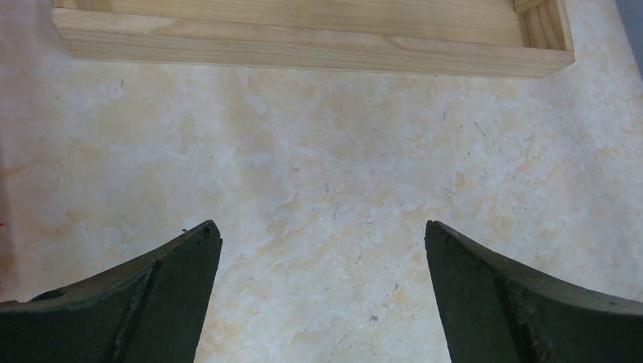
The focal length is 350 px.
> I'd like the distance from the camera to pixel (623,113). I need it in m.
0.554 metres.
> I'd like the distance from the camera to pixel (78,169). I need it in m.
0.296 metres.
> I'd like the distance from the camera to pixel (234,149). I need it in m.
0.343 metres.
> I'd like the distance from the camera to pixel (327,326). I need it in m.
0.347 metres.
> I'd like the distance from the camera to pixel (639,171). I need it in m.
0.545 metres.
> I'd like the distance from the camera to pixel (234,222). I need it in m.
0.333 metres.
